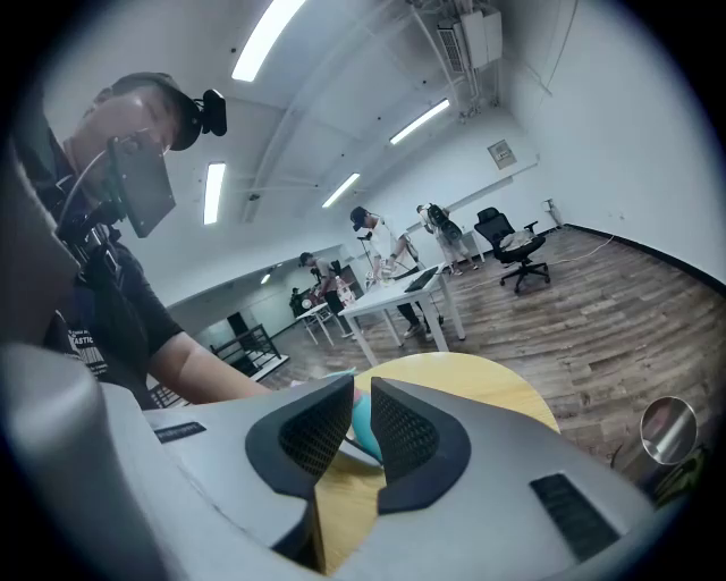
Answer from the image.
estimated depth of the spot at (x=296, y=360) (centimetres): 385
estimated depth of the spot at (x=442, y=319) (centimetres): 227
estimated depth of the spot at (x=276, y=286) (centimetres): 668
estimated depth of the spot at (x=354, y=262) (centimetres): 701
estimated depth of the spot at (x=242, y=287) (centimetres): 597
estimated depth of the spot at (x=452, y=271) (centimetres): 429
